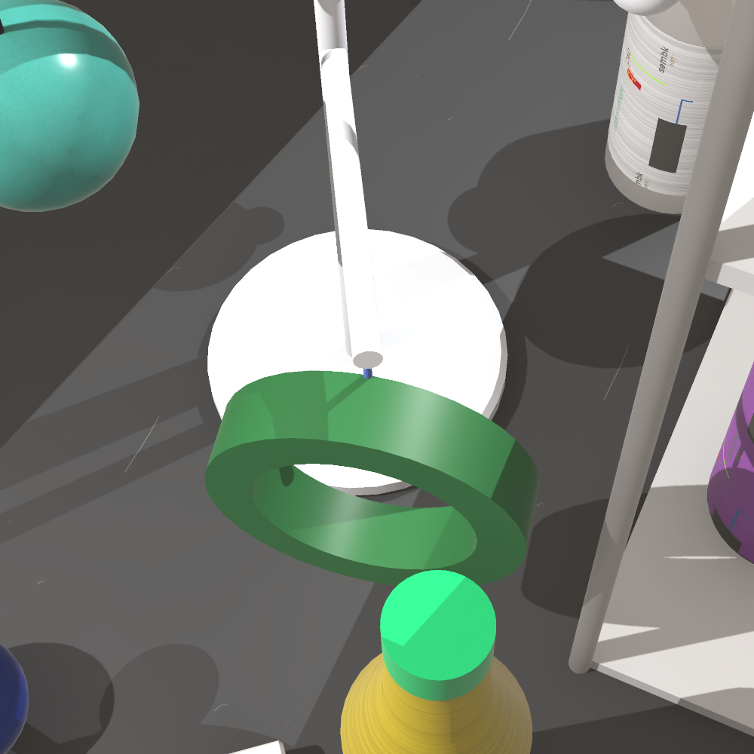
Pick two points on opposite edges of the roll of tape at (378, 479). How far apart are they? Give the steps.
Real size ≈ 10.4 cm
Opposite edges: (217, 434), (531, 523)
Size in pixels = √((531 - 217)² + (523 - 434)²) = 326 px
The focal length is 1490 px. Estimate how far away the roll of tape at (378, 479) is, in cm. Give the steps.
Distance = focal length × real size / size in pixels = 1490 × 10.4 / 326 = 47.5 cm
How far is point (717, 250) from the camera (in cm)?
35.5
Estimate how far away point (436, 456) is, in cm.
44.5
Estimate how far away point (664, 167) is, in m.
0.70
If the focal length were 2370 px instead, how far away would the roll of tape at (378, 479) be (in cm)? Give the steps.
Distance = focal length × real size / size in pixels = 2370 × 10.4 / 326 = 75.6 cm
